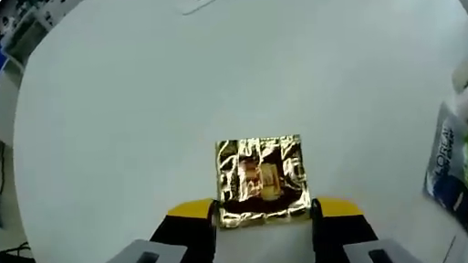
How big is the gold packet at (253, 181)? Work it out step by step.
Actual span ≈ 6.8 cm
Endpoints: (218, 185), (305, 177)
Apparent span = √((305 - 218)² + (185 - 177)²) = 87 px
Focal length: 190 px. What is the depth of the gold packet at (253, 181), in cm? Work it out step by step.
Distance = focal length × actual span / apparent span = 190 × 6.8 / 87 = 14.9 cm
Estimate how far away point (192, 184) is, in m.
0.147
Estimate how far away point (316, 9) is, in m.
0.263
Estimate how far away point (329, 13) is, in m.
0.260
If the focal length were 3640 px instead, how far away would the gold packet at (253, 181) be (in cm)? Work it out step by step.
Distance = focal length × actual span / apparent span = 3640 × 6.8 / 87 = 284.5 cm
